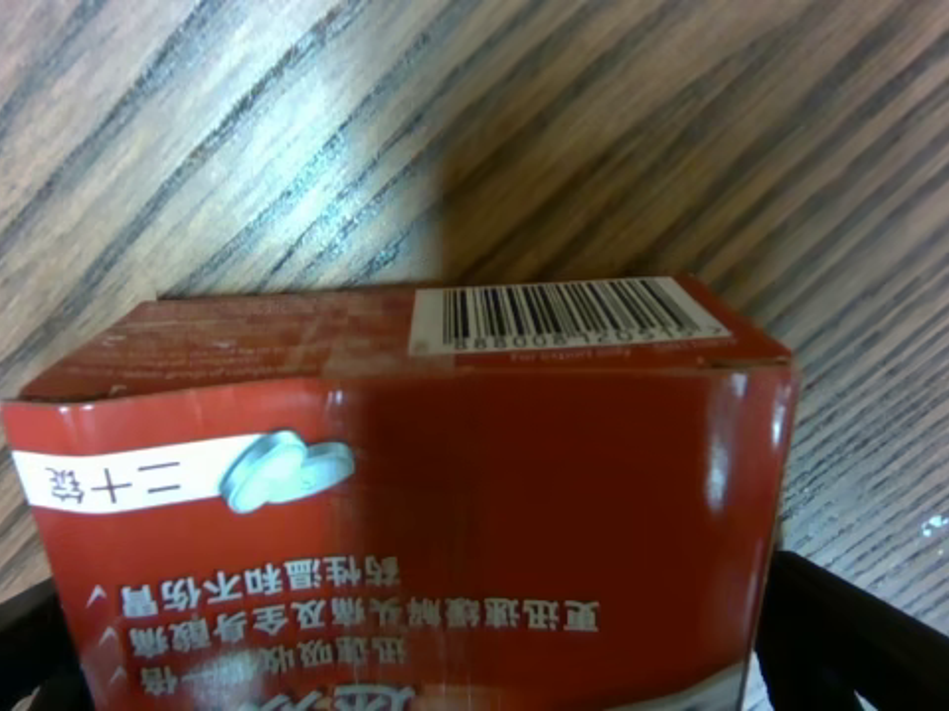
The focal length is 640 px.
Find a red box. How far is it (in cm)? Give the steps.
Location: (400, 496)
Endpoints: (29, 497), (778, 493)
Size in pixels = √((778 − 29)² + (497 − 493)²) = 749 px
True size ≈ 6.8 cm
Depth = focal length × true size ÷ size in pixels = 640 × 6.8 ÷ 749 = 5.8 cm
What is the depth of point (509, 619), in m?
0.064
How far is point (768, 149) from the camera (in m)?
0.078
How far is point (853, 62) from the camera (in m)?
0.074
